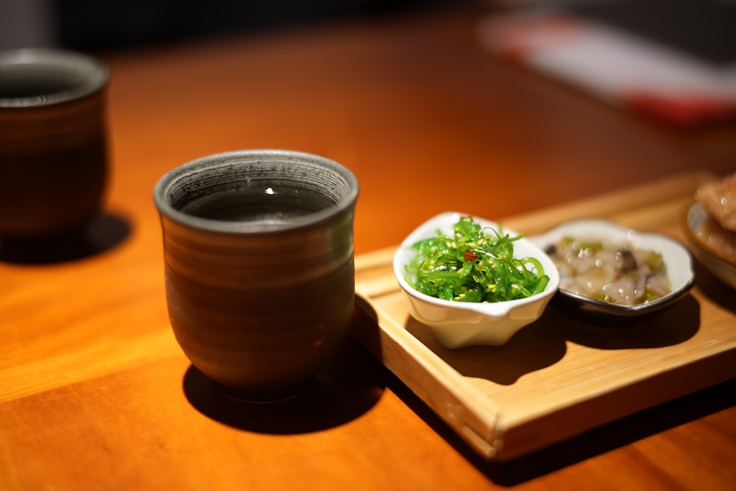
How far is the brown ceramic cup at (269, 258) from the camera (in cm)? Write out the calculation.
Opposite edges: (259, 150), (259, 396)
True size ≈ 9.7 cm
Size in pixels = 396 - 150 = 246 px
Focal length ≈ 1180 px
Distance = focal length × true size / size in pixels = 1180 × 9.7 / 246 = 46.5 cm
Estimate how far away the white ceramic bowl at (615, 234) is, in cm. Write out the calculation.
Opposite edges: (528, 238), (695, 279)
True size ≈ 8.1 cm
Size in pixels = √((695 - 528)² + (279 - 238)²) = 172 px
Distance = focal length × true size / size in pixels = 1180 × 8.1 / 172 = 55.6 cm
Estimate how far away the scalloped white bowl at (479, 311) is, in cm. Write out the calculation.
Opposite edges: (394, 275), (559, 275)
True size ≈ 6.8 cm
Size in pixels = 559 - 394 = 165 px
Distance = focal length × true size / size in pixels = 1180 × 6.8 / 165 = 48.6 cm
